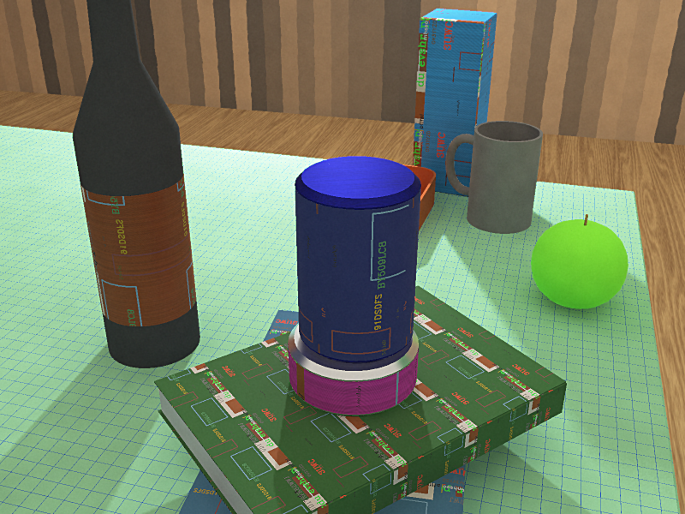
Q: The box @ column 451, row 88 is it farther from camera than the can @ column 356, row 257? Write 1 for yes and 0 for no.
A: 1
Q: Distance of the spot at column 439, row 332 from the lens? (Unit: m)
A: 0.558m.
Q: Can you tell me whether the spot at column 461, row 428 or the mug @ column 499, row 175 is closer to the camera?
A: The spot at column 461, row 428.
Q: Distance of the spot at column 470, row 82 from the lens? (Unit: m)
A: 0.856m.
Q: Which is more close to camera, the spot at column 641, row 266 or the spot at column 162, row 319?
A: The spot at column 162, row 319.
